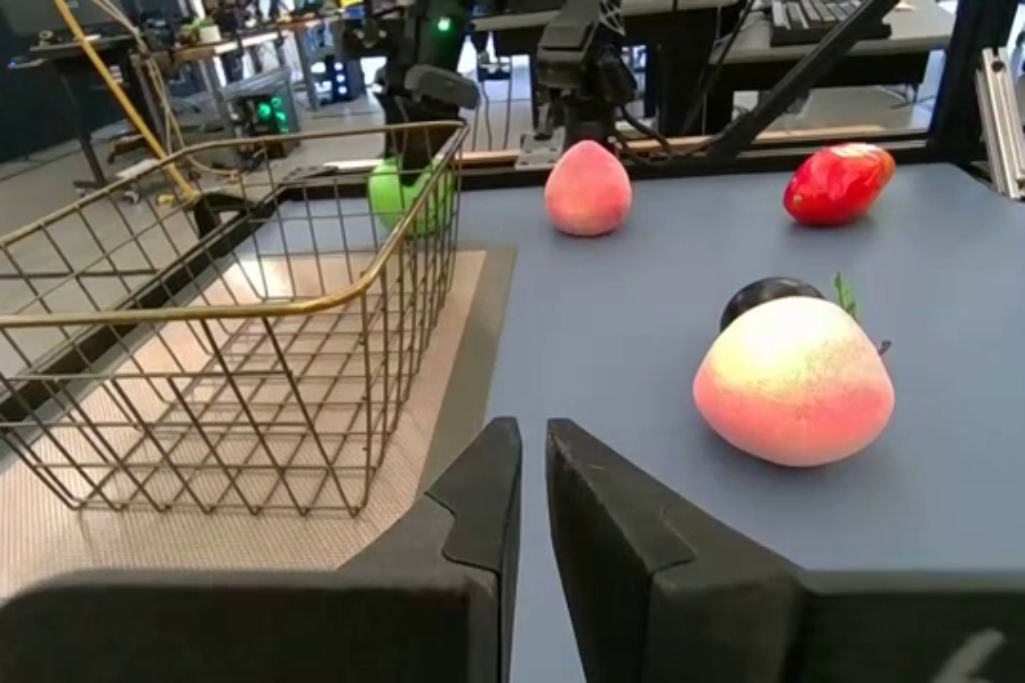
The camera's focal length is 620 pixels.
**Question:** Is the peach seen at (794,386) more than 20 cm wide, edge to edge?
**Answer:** No.

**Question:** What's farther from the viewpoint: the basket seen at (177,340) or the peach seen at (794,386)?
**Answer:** The basket.

